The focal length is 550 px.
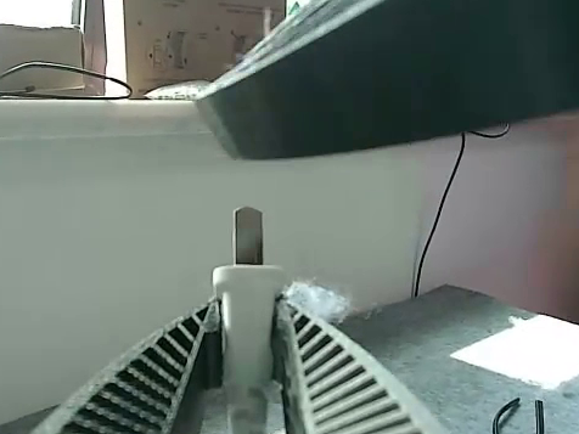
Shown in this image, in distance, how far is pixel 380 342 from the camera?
0.691 metres

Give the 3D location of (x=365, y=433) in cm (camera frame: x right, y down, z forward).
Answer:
(1.2, 3.4, 8.7)

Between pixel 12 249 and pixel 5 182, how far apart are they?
0.177 ft

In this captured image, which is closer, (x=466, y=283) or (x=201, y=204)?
(x=201, y=204)

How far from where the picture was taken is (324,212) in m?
0.647

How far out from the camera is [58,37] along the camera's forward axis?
1.766 feet

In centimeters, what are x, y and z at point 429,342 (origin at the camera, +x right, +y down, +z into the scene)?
(17.1, 15.3, 68.0)

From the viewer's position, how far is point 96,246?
470mm

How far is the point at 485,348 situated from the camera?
66.8 cm

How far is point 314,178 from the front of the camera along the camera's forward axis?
629 mm

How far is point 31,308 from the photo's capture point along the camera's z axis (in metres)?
0.439

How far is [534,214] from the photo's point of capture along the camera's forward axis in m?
0.996

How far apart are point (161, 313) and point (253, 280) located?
0.409 meters

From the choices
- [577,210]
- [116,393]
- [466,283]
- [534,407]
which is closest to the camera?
[116,393]

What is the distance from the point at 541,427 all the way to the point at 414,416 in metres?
0.468

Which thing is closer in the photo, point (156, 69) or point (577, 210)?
point (156, 69)

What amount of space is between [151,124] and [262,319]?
0.364m

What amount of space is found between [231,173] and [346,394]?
18.25 inches

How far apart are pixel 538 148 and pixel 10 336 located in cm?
86.9

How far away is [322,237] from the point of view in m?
0.650

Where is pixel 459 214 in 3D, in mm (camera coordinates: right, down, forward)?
(252, -3, 835)

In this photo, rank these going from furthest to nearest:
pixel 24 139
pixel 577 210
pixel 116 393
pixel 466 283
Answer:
1. pixel 577 210
2. pixel 466 283
3. pixel 24 139
4. pixel 116 393

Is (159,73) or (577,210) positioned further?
(577,210)
